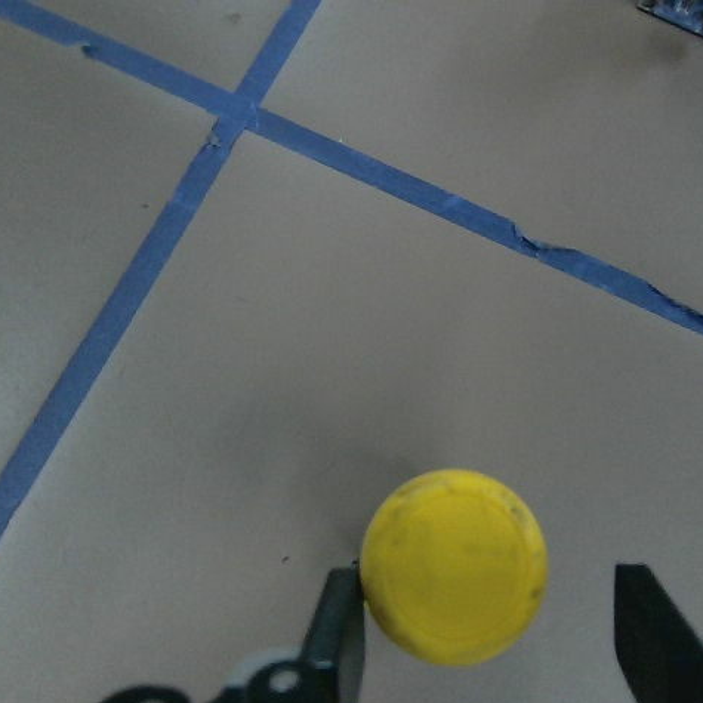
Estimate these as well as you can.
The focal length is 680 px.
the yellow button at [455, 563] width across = 4.0cm.
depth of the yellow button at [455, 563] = 14.5cm.
